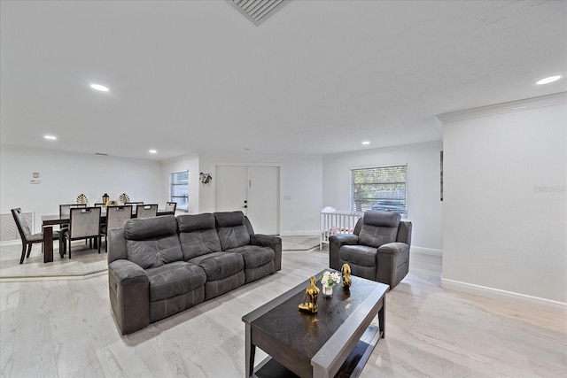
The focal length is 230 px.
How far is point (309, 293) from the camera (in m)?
1.753
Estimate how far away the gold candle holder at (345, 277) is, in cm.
218.0
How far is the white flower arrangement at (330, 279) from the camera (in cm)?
194.4
